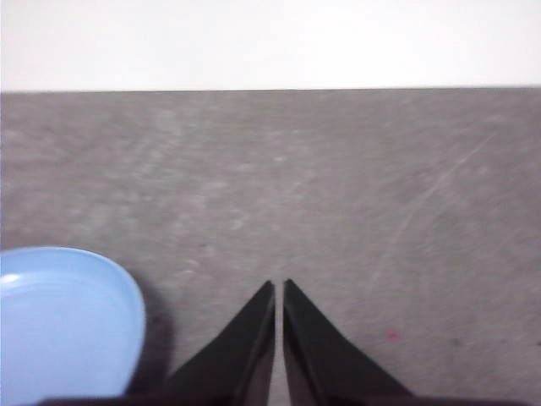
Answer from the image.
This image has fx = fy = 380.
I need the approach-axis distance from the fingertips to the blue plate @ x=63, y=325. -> 11.0 cm ahead.
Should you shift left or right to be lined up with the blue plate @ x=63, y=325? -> Should be left.
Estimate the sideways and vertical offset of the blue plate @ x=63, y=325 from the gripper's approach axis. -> It's 14.7 cm left and 10.1 cm down.
